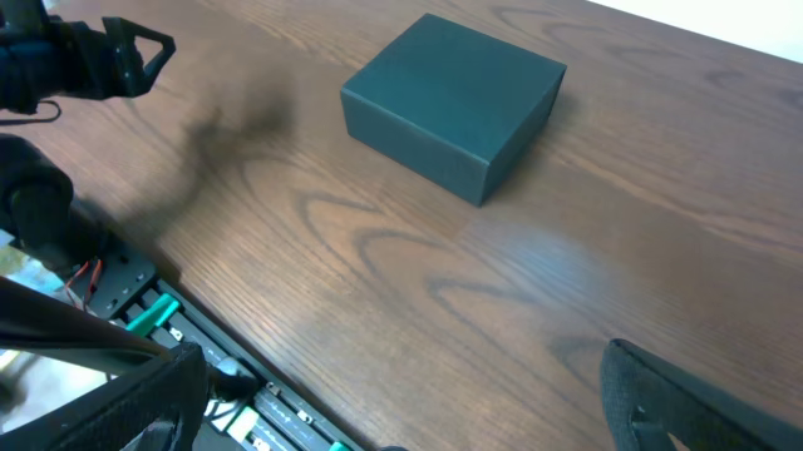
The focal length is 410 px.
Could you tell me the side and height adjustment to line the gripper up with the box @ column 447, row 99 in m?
0.052 to the right; 0.009 up
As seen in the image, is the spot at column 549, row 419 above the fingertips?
no
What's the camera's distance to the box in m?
0.452
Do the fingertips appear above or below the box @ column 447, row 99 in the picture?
below
